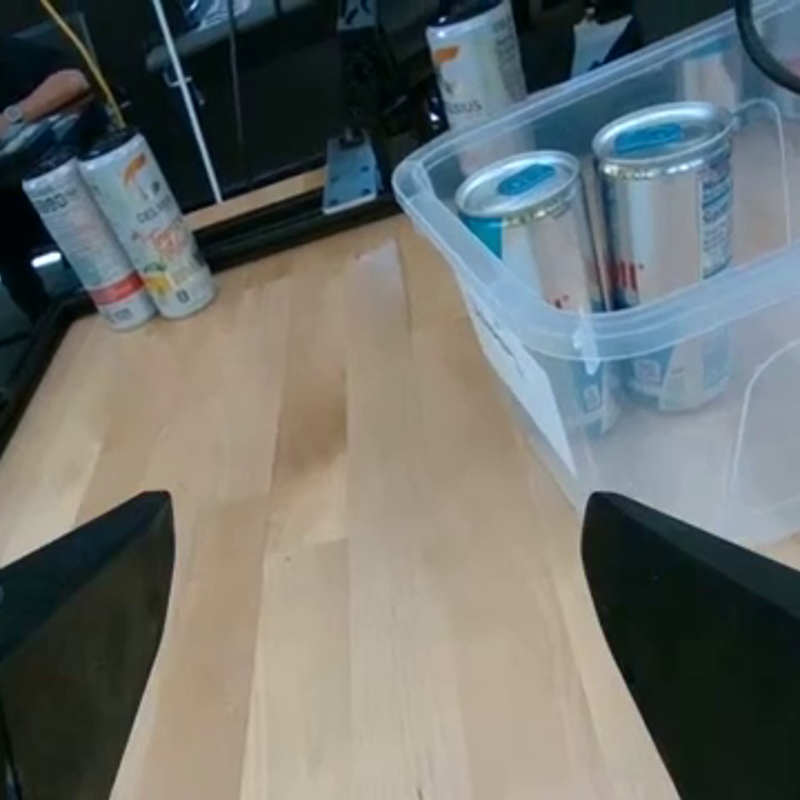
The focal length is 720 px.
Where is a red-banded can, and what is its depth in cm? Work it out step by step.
Position in the image: (58, 192)
Edges: (42, 162), (134, 327)
Span in pixels = √((134 - 42)² + (327 - 162)²) = 189 px
Actual span ≈ 15.7 cm
Depth = focal length × actual span / span in pixels = 720 × 15.7 / 189 = 59.8 cm
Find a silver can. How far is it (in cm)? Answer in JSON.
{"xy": [667, 145], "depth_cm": 28.1}
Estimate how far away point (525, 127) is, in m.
0.326
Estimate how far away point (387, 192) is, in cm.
62.9
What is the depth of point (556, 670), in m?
0.283
